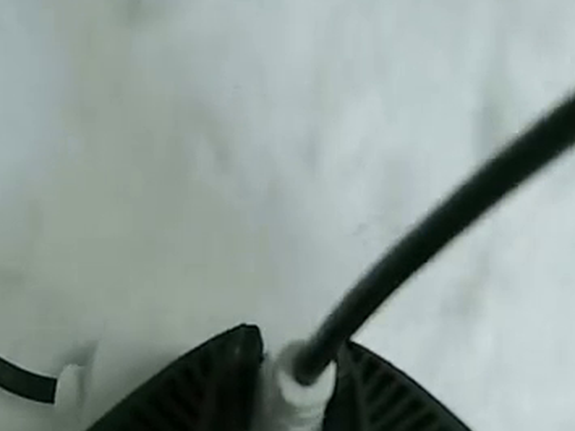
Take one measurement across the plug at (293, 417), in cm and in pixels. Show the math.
Real size: about 1.2 cm
Edges: (255, 412), (322, 422)
Size in the image = sqrt((322 - 255)^2 + (422 - 412)^2) = 68 px
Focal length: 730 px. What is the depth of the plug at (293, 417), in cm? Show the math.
Distance = focal length * real size / size in the image = 730 * 1.2 / 68 = 12.9 cm
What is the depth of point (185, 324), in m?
0.15
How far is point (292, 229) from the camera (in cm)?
14.9
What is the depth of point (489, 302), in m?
0.15
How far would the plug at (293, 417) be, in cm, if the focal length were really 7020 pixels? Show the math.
Distance = focal length * real size / size in the image = 7020 * 1.2 / 68 = 123.9 cm
